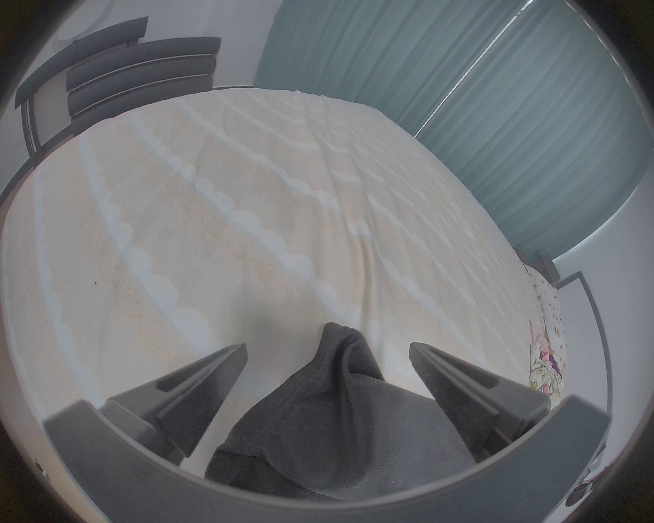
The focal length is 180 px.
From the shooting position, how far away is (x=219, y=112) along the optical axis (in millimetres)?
196

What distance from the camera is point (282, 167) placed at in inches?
7.19

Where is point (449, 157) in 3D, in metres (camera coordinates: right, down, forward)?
(0.910, -0.768, 1.019)

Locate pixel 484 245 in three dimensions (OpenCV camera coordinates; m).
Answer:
(0.461, -0.046, 0.405)

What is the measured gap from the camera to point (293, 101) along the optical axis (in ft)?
1.082

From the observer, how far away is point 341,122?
369mm

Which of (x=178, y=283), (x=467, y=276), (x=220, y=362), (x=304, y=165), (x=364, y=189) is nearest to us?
(x=220, y=362)

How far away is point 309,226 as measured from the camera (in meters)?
0.153

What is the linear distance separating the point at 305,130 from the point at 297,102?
18.5cm

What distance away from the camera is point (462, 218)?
39.8 cm

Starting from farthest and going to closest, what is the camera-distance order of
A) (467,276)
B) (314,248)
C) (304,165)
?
(467,276)
(304,165)
(314,248)

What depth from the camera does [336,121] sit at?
35.6 centimetres

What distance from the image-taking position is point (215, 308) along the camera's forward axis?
0.093 meters

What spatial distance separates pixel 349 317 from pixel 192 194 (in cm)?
16.2

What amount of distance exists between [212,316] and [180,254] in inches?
1.88

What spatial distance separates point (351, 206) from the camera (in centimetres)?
19.1

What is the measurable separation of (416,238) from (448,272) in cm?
7.3

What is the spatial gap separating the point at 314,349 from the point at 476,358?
232 millimetres

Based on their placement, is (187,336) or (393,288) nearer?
(187,336)

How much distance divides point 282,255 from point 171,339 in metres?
0.091

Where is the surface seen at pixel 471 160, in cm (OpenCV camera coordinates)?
(105.4, -73.2, 93.8)

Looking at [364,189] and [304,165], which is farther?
[364,189]

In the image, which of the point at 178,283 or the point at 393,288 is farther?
the point at 393,288
